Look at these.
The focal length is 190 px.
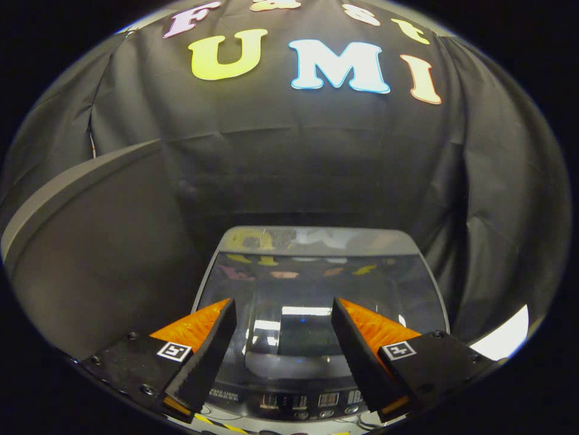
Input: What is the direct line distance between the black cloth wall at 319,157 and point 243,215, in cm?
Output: 40
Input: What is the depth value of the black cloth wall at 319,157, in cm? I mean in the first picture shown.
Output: 67
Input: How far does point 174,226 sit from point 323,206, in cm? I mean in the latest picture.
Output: 60
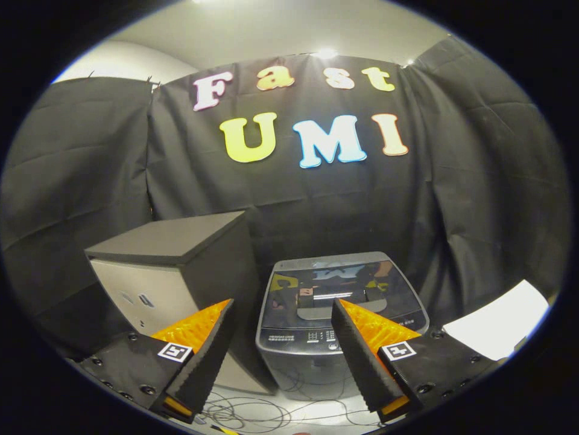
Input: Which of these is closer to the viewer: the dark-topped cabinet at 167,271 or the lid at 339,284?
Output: dark-topped cabinet
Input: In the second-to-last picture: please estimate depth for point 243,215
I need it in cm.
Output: 79
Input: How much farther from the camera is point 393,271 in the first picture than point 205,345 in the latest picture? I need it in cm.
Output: 21
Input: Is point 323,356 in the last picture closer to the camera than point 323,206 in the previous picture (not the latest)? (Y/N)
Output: Y
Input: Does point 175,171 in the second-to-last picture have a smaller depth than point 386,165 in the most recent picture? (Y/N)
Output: Y
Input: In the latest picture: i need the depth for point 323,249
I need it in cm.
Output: 103
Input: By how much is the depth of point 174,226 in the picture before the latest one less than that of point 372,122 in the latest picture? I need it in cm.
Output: 62
